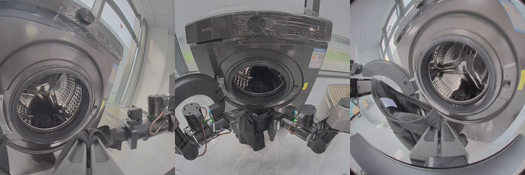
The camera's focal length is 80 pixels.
> What is the direct line distance between the spot at column 62, row 91 and the spot at column 45, row 121 (millimeters)? No need to be exact. Use a full sentence.
The vector from the spot at column 62, row 91 to the spot at column 45, row 121 has a length of 252 millimetres.
> Is the spot at column 144, row 88 or the spot at column 83, row 114 the nearer one? Use a full sentence.
Checking the spot at column 144, row 88 against the spot at column 83, row 114, the one with less depth is the spot at column 83, row 114.
> What distance separates the spot at column 42, row 34 from the camera (millimeters)? No need to be exact. Use a full sentence.
The distance from the camera to the spot at column 42, row 34 is 145 millimetres.
> camera distance: the spot at column 130, row 36 less than the spot at column 65, row 134?
no
> Which is farther from the spot the photo was taken from, the spot at column 45, row 121 or the spot at column 62, row 91? Use a full sentence.
As for the spot at column 45, row 121 and the spot at column 62, row 91, the farther away is the spot at column 62, row 91.
